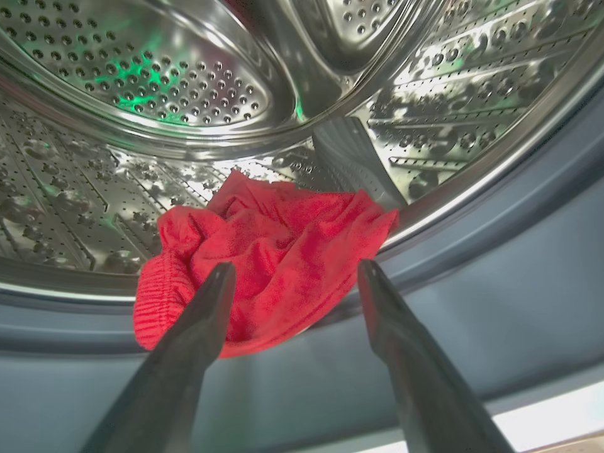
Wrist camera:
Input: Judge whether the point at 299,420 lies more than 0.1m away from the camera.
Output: yes
